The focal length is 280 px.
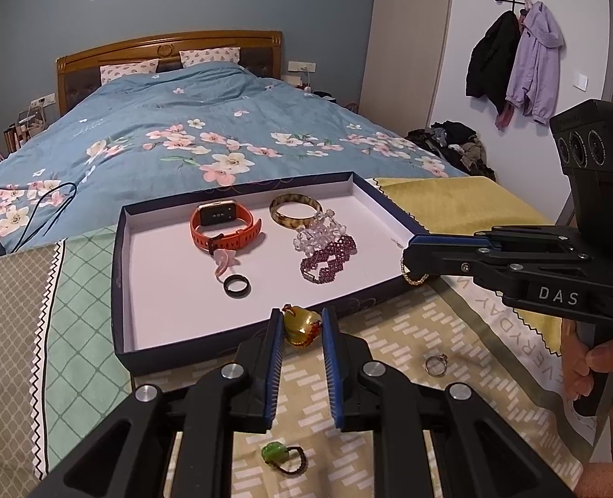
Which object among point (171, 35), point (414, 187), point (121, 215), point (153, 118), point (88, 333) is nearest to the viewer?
point (88, 333)

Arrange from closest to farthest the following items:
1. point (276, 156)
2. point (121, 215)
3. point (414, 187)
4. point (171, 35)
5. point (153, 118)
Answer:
1. point (121, 215)
2. point (414, 187)
3. point (276, 156)
4. point (153, 118)
5. point (171, 35)

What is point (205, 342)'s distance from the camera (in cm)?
16.6

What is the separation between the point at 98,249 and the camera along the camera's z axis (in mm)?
249

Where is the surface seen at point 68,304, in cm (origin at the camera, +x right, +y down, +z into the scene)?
(-21.8, 5.2, 18.9)

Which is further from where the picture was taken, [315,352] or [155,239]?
[155,239]

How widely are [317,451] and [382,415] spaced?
113mm

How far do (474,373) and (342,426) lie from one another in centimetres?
18.6

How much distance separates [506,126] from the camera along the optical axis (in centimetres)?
128.8

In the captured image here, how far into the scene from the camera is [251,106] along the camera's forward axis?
3.729 feet

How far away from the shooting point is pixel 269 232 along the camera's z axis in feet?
0.99

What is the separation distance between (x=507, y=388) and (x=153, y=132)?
87.5cm

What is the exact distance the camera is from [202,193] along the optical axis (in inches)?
11.89

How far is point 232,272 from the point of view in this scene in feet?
0.82

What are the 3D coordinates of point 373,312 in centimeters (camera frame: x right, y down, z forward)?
(5.8, 5.5, 23.6)

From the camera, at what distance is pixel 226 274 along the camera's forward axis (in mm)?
248

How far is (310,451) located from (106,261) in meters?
0.25

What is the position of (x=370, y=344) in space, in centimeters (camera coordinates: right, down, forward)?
(5.0, 7.5, 21.0)

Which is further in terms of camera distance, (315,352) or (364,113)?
(364,113)

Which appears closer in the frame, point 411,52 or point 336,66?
point 411,52

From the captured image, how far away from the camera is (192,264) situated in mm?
252

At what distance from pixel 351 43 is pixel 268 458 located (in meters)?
2.84

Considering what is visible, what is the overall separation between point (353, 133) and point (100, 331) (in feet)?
3.34
